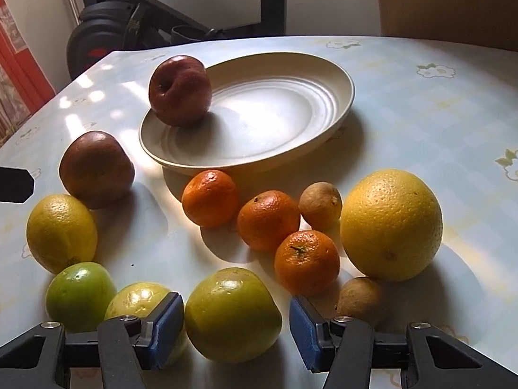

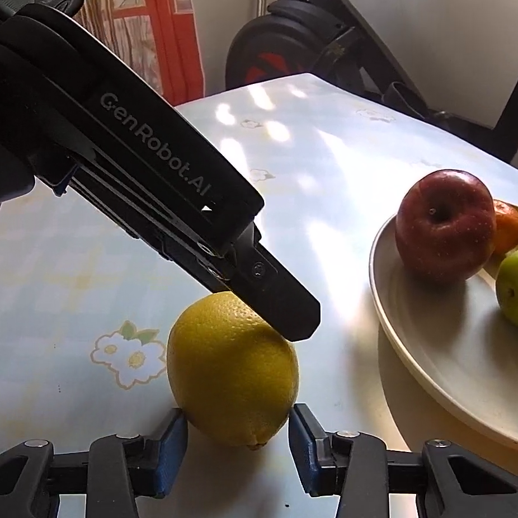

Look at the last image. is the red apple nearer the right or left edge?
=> Right
